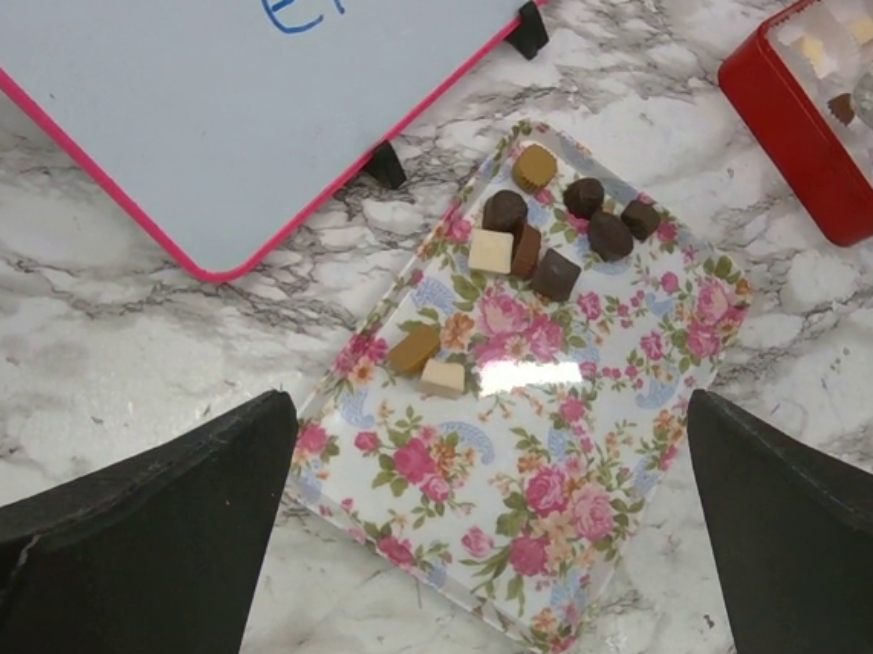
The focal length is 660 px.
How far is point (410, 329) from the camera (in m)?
0.417
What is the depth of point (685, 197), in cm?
50.2
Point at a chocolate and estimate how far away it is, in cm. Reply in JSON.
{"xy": [554, 281], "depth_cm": 43.1}
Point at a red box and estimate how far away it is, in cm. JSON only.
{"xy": [800, 144], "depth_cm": 50.1}
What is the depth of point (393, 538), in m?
0.389
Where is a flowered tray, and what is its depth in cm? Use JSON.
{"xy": [490, 485], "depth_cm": 41.1}
